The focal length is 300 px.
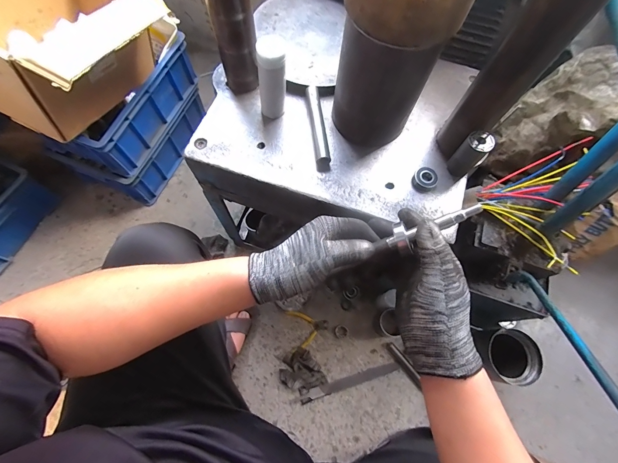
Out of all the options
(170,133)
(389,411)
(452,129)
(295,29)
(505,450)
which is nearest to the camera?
(505,450)

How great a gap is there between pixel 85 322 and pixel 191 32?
1.28 meters

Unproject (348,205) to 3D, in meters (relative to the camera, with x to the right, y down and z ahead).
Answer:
(0.062, -0.042, 0.478)

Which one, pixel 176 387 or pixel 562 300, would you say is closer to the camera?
pixel 176 387

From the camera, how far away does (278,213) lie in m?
0.57

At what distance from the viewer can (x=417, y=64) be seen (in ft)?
1.21

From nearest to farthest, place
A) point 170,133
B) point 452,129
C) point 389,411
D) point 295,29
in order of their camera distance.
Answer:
1. point 452,129
2. point 295,29
3. point 389,411
4. point 170,133

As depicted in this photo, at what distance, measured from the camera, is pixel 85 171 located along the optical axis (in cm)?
83.7

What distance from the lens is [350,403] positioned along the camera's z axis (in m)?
0.76

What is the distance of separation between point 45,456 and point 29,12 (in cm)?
85.5

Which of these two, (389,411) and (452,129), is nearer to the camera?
(452,129)

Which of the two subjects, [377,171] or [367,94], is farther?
[377,171]

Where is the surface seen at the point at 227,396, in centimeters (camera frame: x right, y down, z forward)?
(-12.4, 25.0, 45.2)

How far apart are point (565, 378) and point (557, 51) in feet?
2.77

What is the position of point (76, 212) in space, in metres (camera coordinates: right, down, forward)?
(-0.711, -0.059, 0.915)

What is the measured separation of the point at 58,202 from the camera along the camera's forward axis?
90.6 cm

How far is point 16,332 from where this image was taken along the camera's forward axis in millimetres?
272

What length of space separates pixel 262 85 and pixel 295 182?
0.16 m

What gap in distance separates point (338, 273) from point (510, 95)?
1.054ft

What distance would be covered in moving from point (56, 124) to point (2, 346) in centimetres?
53.4

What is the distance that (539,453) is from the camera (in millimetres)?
736

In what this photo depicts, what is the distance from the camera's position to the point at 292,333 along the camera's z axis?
815 mm

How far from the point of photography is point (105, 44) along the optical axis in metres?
0.65
